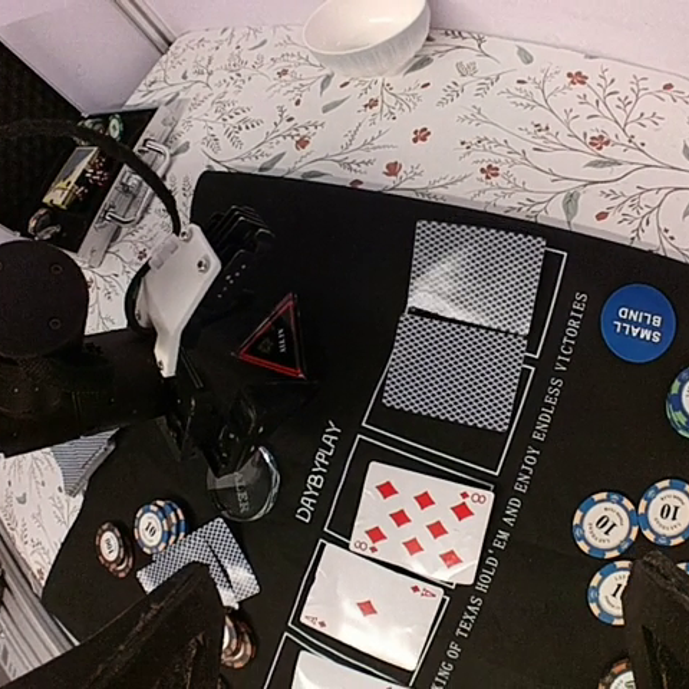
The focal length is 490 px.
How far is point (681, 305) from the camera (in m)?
0.277
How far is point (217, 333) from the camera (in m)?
0.377
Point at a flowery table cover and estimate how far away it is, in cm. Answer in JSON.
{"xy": [652, 161], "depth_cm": 32.3}
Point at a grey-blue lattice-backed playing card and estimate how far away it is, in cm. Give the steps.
Position in the image: (454, 372)
Edge pixels: (390, 358), (517, 385)
Size in the image = √((517 - 390)² + (385 - 358)²) = 130 px
Physical size ≈ 8.4 cm
Depth = focal length · physical size / size in the image = 490 · 8.4 / 130 = 31.7 cm
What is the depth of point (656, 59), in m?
0.336
